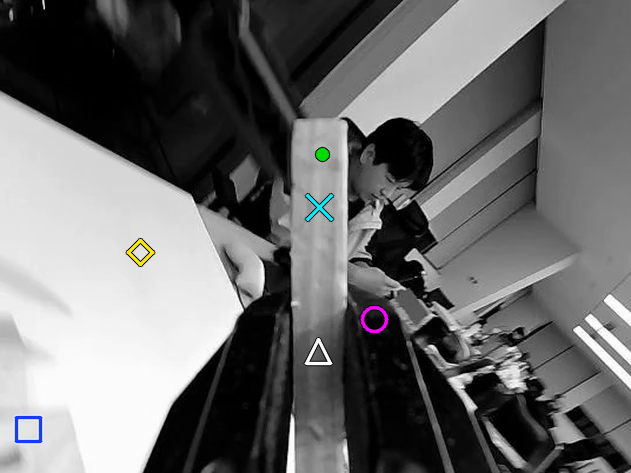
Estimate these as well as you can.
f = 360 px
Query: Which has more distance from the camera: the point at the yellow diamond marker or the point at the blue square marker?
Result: the point at the yellow diamond marker
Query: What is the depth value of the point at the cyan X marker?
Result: 88 mm
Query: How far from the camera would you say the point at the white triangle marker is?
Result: 83 mm
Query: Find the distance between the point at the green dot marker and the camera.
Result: 91 mm
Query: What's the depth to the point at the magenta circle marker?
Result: 79 mm
